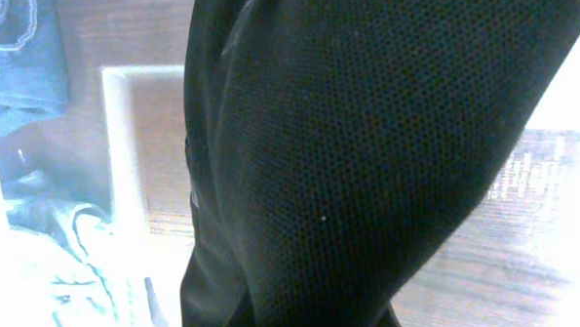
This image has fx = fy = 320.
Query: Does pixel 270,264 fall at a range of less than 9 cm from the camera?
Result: yes
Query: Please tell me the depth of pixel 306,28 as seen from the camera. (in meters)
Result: 0.069 m
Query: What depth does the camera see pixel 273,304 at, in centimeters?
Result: 6.6 cm
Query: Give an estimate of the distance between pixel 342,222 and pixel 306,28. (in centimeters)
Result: 4.2 cm
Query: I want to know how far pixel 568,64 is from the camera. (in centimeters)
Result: 13.9 cm
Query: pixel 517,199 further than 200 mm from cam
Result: no
